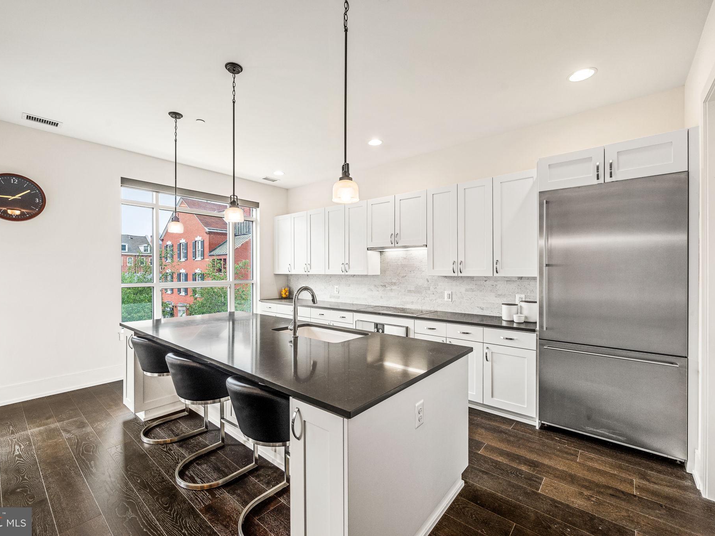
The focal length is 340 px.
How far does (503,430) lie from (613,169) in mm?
2214

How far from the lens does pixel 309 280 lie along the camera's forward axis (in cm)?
586

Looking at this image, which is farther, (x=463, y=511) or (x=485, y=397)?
(x=485, y=397)

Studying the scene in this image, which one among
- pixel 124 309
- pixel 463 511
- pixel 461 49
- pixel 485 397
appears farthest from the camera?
pixel 124 309

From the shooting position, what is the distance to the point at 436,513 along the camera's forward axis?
1825mm

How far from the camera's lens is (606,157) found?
2572 mm

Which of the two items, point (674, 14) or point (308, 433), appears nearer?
point (308, 433)

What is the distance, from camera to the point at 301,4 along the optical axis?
189 cm

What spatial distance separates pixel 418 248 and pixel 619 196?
2.13 meters

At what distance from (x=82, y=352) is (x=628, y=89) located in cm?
599

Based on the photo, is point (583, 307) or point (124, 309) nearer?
point (583, 307)

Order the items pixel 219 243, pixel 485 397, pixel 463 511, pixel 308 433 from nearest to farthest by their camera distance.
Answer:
pixel 308 433 < pixel 463 511 < pixel 485 397 < pixel 219 243

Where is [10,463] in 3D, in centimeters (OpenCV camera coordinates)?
(-242, 136, 226)

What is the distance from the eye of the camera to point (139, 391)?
2890 millimetres

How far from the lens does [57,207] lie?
3626mm

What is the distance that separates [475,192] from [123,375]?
457 cm

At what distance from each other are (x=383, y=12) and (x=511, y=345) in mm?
2713

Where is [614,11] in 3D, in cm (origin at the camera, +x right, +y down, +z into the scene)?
(145, -146, 197)

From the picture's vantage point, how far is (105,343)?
3.98 metres

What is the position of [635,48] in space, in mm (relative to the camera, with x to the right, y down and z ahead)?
(1824, -1449, 2290)

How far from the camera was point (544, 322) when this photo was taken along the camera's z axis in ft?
9.32

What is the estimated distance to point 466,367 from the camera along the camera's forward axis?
211 centimetres

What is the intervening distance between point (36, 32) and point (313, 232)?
3597 millimetres
